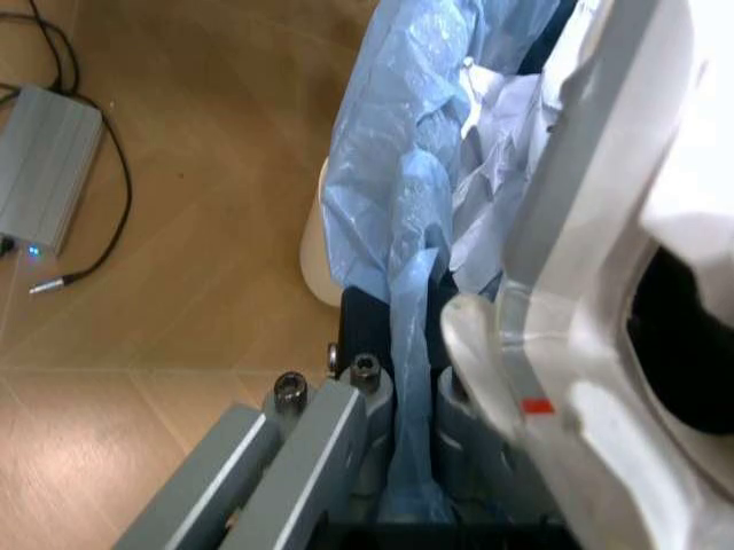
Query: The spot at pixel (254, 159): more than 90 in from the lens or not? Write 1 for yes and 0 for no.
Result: 0
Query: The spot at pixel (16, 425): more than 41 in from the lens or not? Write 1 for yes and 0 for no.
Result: 0
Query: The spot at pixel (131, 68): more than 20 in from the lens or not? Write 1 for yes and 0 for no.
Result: 1
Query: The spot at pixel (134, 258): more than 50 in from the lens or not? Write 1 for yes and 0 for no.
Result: 0
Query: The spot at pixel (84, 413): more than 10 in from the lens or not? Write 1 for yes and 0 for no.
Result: 1
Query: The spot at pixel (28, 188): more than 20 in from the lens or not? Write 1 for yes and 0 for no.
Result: 1
